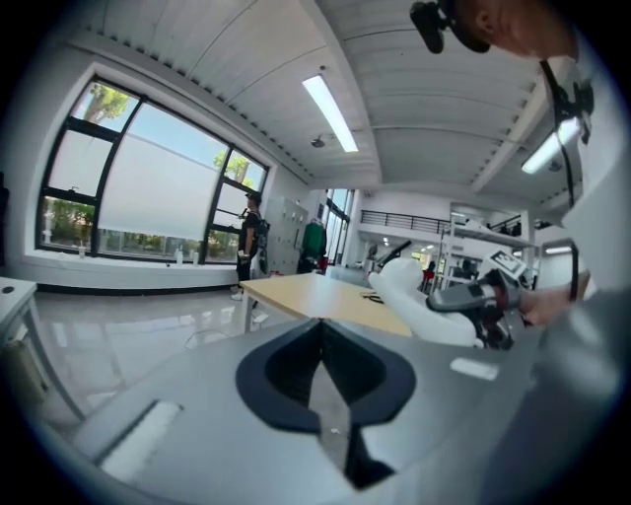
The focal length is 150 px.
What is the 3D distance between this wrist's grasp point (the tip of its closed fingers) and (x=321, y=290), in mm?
1070

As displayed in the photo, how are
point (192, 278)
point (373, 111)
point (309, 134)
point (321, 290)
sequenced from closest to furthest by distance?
point (321, 290) → point (373, 111) → point (192, 278) → point (309, 134)

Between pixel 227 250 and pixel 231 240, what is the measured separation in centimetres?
19.8

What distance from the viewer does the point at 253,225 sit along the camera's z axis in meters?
1.965

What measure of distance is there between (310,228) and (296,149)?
1943 mm

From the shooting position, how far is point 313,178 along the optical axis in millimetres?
3660

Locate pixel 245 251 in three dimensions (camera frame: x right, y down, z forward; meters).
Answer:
(-0.994, 0.093, 1.911)

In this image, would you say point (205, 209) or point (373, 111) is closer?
point (373, 111)

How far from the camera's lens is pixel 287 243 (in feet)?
9.252

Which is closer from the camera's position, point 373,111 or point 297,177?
point 373,111

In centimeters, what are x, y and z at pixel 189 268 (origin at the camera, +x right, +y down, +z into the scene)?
(-185.3, 35.5, 171.9)

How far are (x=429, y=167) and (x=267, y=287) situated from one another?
9.996ft

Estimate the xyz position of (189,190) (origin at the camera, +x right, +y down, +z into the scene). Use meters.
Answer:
(-1.927, -0.804, 1.727)

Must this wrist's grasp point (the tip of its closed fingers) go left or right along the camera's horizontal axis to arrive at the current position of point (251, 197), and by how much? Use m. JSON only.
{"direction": "left", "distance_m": 1.018}

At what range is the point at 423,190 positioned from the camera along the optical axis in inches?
98.64

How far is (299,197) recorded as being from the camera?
11.615ft

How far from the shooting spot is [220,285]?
2169mm

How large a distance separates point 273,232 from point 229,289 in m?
1.305

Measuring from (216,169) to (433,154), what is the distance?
350.1 cm

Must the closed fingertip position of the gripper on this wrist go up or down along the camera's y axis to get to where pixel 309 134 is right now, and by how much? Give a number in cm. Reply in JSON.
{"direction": "up", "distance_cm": 185.0}

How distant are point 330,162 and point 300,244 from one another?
185.6 cm

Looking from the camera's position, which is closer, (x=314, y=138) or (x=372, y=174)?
(x=314, y=138)

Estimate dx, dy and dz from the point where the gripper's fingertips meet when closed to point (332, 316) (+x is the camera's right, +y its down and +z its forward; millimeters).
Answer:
(68, 317, 600)

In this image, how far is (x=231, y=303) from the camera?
1.908 meters

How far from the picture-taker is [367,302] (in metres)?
1.012

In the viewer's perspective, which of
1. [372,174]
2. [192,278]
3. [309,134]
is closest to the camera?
[192,278]

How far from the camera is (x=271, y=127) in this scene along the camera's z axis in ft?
6.530
